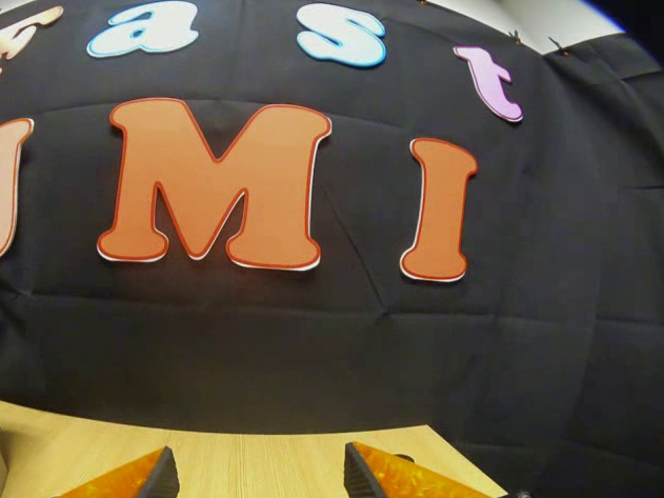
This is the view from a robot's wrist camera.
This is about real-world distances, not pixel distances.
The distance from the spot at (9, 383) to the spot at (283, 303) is 61 cm.
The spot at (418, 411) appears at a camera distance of 62 cm.
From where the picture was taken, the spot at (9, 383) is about 39 cm away.
